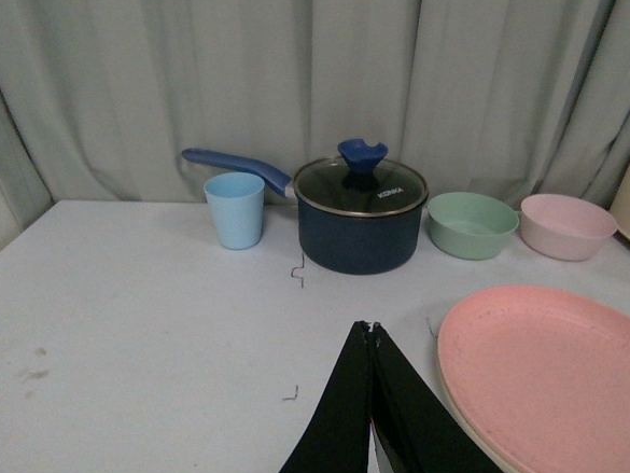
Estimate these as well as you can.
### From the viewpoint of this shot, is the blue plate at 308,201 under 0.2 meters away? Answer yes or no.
I can't tell, because I don't see any blue plate.

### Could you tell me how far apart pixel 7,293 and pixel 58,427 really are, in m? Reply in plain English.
Pixel 58,427 lies at a distance from pixel 7,293 of about 0.222 meters.

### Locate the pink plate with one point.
557,379

